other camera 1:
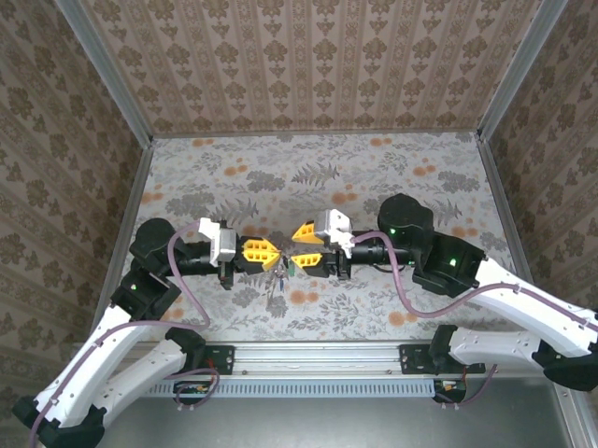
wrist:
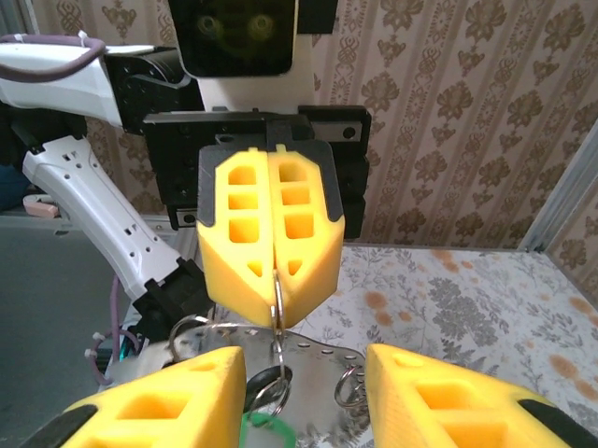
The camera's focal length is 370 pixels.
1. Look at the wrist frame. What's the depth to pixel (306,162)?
around 14.1 centimetres
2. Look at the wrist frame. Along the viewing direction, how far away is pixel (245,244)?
around 12.0 centimetres
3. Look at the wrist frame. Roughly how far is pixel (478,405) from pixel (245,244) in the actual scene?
around 7.8 centimetres
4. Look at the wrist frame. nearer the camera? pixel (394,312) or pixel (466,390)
pixel (466,390)
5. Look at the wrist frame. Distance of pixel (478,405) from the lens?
around 6.6 centimetres
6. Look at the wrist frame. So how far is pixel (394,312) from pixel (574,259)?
around 47.3 centimetres
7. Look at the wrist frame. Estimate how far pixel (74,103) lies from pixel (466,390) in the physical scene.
around 35.3 centimetres
